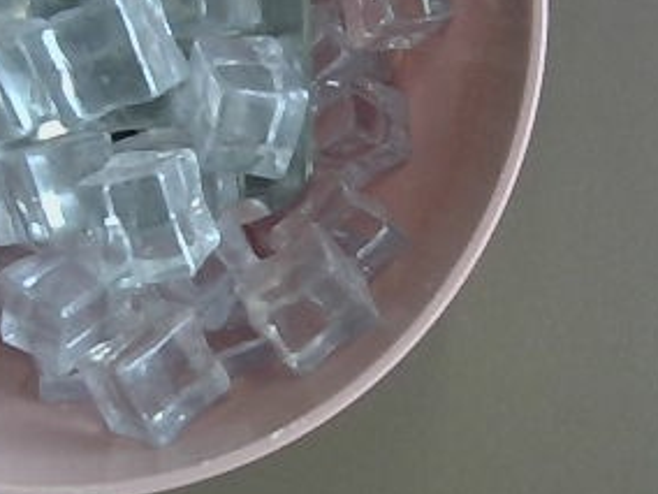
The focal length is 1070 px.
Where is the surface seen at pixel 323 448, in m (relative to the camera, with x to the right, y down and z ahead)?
(-0.002, 0.059, 0.314)

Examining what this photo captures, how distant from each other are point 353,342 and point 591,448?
4.69 inches

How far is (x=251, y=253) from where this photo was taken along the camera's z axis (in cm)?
23.8

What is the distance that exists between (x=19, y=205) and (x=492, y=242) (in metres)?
0.146

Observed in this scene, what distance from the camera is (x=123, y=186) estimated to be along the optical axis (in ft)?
0.734

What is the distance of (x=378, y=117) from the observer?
27.1cm

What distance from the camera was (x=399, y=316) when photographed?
226mm

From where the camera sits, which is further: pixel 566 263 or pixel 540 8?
pixel 566 263

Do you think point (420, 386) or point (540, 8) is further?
point (420, 386)

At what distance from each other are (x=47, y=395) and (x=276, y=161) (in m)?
0.084

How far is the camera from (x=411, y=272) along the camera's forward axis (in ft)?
0.775

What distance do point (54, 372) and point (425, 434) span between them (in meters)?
0.123

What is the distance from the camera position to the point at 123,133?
0.742 feet

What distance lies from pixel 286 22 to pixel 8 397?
0.111 m

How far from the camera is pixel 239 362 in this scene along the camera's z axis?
0.243m

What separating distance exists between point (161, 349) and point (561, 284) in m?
0.137

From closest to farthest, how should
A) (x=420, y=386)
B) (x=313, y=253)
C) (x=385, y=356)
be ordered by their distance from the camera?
(x=385, y=356), (x=313, y=253), (x=420, y=386)

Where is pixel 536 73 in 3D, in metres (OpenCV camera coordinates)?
(0.042, -0.035, 0.218)

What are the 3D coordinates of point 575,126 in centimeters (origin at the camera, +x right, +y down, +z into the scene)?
(7.2, -3.5, 31.8)

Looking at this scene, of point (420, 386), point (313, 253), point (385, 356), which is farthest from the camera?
point (420, 386)

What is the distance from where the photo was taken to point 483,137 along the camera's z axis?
235mm

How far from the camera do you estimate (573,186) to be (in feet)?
1.043

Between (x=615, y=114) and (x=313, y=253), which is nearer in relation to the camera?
(x=313, y=253)
